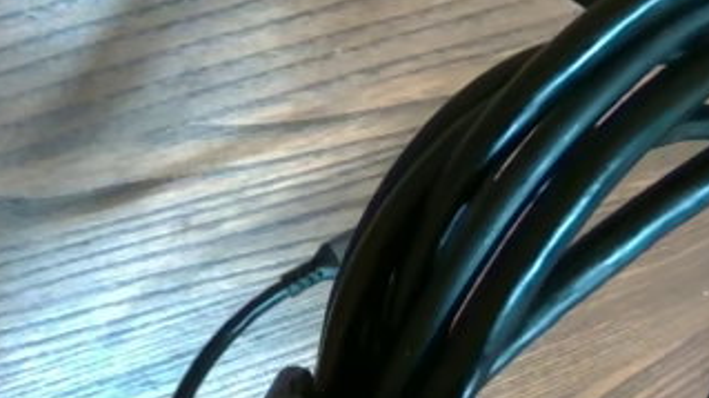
### How far is the spot at pixel (x=287, y=223) from where the picture was taken, in cm? Tell me briefly.
Approximately 23.9 centimeters.

### From where this photo was taken, how far away is the spot at pixel (x=278, y=185), in cm? Answer in a sentence.
It's 23.3 centimeters away.

### The spot at pixel (x=610, y=387) nearer to the lens than the spot at pixel (x=363, y=152)?
No.

### Depth-wise, which is further back, the spot at pixel (x=161, y=327) or the spot at pixel (x=596, y=254)? Answer in a sentence.
I think the spot at pixel (x=161, y=327).

